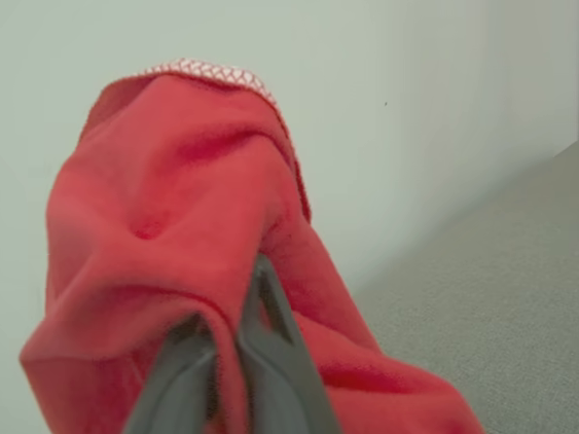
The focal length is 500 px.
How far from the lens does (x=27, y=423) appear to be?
1.714ft

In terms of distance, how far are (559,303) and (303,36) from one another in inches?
19.42

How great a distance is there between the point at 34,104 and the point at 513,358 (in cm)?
56.7

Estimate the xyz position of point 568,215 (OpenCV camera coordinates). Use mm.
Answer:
(434, -1, 828)

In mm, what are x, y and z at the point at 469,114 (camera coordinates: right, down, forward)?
(376, -214, 1111)

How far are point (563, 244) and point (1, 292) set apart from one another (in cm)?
73.2

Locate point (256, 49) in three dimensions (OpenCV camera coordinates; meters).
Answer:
(-0.045, -0.230, 0.701)

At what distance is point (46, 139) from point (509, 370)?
54.0cm

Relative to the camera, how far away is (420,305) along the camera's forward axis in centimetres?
65.1

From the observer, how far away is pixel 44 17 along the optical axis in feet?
1.63

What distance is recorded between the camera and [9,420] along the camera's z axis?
50.9cm

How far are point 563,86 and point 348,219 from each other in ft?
2.93

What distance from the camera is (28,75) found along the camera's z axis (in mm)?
494

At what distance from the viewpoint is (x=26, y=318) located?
51.3 centimetres

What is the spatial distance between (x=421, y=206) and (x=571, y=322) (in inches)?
19.04

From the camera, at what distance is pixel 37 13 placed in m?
0.49

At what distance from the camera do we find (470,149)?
113.2cm

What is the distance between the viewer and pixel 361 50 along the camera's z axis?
2.788 ft
